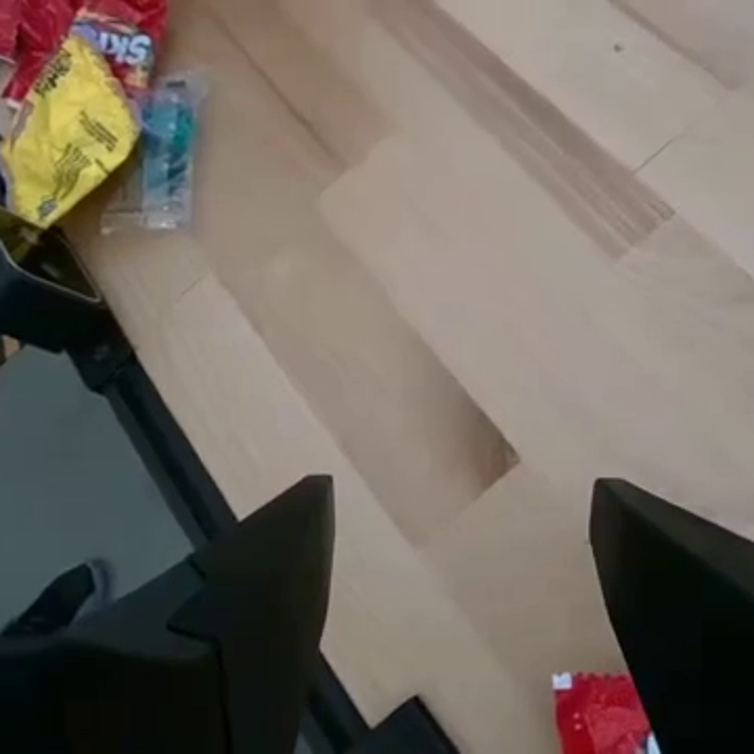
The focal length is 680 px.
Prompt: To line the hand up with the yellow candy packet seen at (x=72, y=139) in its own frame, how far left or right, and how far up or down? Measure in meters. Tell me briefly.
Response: It's 0.146 m to the left and 0.052 m up.

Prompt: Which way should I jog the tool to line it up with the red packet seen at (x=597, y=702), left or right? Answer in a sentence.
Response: To center on the red packet seen at (x=597, y=702), the arm must translate right.

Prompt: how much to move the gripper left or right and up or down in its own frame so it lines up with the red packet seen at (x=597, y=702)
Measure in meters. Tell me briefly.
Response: Move 0.045 m to the right and 0.095 m down.

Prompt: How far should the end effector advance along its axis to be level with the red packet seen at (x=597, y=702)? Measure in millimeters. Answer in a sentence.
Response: The forward distance from the fingertips along the gripper's axis to the red packet seen at (x=597, y=702) is 51 mm.

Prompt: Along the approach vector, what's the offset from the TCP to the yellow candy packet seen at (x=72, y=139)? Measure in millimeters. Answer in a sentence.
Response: The approach-axis offset between the TCP and the yellow candy packet seen at (x=72, y=139) is 199 mm.

